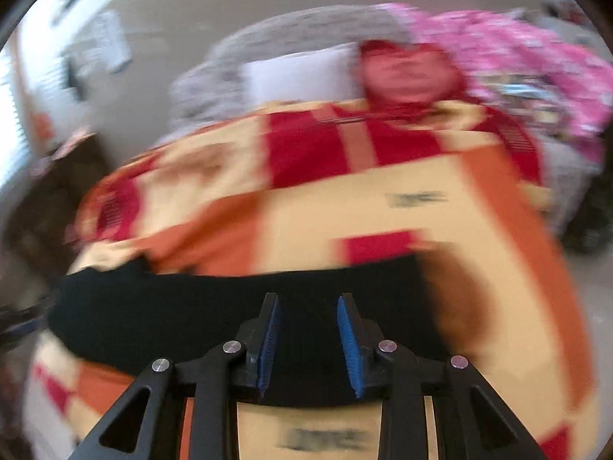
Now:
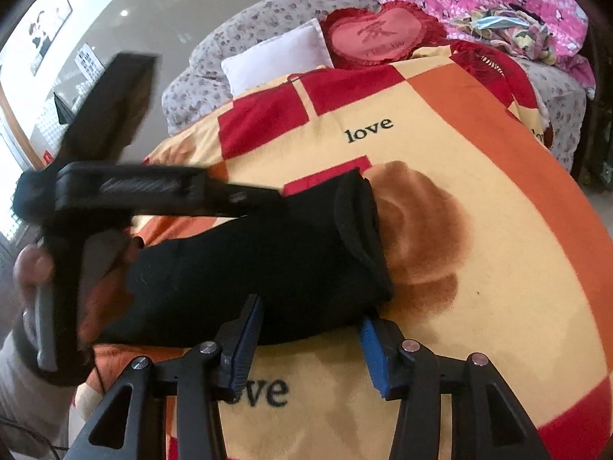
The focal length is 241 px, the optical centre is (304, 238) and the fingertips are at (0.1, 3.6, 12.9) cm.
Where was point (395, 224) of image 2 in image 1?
[438, 303]
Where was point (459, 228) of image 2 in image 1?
[483, 310]
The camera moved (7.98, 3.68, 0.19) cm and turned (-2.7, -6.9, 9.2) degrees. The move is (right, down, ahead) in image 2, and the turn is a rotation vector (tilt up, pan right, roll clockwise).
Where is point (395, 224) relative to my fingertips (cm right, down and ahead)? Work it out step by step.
In image 1: (438, 303)
Lens distortion: too large to triangulate
Depth by eye ≈ 15.0 cm
Right of the camera ≈ 6.0 cm
Down from the camera ≈ -0.9 cm
Offset = (right, down, depth) - fingertips = (6.0, -0.9, 15.0) - (0.1, 3.6, 12.9) = (5.9, -4.5, 2.1) cm
Between the fingers? no
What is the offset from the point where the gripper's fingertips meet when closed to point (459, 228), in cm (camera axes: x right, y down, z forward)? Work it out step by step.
In image 1: (483, 310)
Lens distortion: too large to triangulate
Depth by eye ≈ 12.5 cm
Right of the camera ≈ 9.5 cm
Down from the camera ≈ -0.6 cm
Offset = (right, down, depth) - fingertips = (9.5, -0.6, 12.5) - (0.1, 3.6, 12.9) = (9.4, -4.2, -0.4) cm
Between the fingers? no
